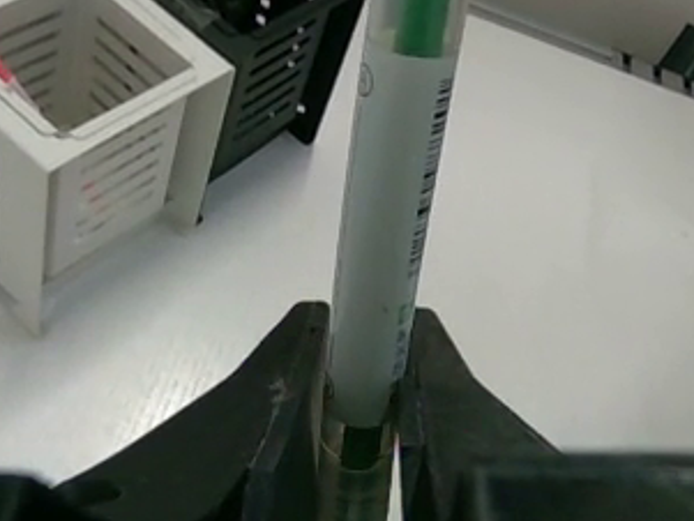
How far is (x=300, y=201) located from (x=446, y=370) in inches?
17.54

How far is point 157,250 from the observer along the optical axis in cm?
50.2

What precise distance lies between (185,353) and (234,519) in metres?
0.410

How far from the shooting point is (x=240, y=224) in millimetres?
528

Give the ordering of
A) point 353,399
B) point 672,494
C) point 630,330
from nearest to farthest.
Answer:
point 672,494
point 353,399
point 630,330

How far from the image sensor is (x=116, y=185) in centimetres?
41.7

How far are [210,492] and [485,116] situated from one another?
593 mm

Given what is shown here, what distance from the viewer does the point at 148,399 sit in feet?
1.477

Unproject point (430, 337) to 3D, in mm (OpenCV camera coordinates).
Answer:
(11, 10, 123)

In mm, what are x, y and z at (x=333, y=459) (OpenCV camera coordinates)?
(-2, 26, 122)

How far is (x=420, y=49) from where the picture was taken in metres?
0.090

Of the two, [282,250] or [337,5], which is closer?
[337,5]

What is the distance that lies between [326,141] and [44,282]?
0.223 metres

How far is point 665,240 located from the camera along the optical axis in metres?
0.619

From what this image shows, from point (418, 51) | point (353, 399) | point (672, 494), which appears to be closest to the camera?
point (672, 494)

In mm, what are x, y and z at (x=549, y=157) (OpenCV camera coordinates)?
(145, -74, 637)

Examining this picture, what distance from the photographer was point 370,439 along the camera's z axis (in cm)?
11.9

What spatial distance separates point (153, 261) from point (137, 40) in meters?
0.126

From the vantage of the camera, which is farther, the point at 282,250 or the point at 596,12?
the point at 596,12

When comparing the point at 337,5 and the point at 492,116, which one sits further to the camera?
the point at 492,116

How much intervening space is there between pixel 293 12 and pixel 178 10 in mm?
62

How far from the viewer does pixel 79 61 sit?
1.511 feet

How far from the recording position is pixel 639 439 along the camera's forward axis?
0.516m
